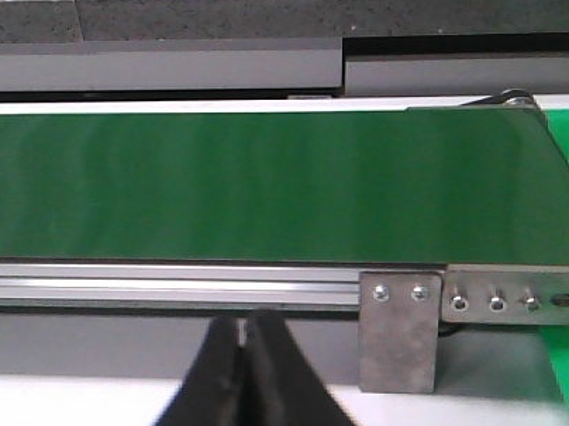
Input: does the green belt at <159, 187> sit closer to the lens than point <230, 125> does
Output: Yep
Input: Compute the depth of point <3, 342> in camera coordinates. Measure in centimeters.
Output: I'd say 36.0 cm.
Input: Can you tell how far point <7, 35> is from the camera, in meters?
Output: I'd estimate 0.577 m.
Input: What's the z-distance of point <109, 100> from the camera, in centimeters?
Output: I'd say 62.6 cm.
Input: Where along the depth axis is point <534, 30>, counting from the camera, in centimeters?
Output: About 55.3 cm from the camera.
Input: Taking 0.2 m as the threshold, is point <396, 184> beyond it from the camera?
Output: Yep
